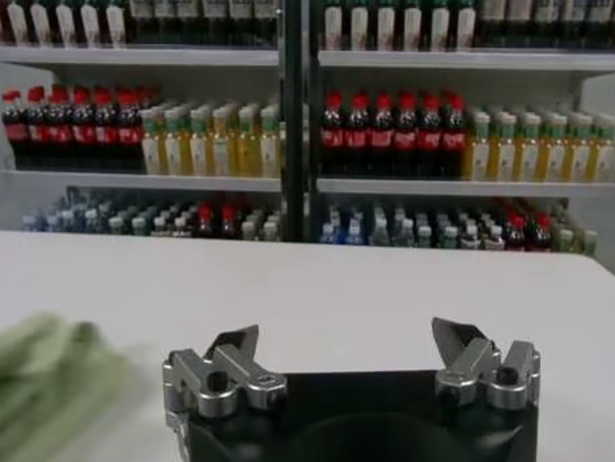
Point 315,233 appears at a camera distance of 1.34 m.
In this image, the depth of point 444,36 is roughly 1.21 m.
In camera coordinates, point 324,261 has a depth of 0.57 m.
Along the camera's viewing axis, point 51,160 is 1.44 m out.
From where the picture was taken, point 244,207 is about 1.51 m away.
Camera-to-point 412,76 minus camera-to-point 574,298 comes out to 0.99 m.
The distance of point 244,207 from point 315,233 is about 0.30 m.
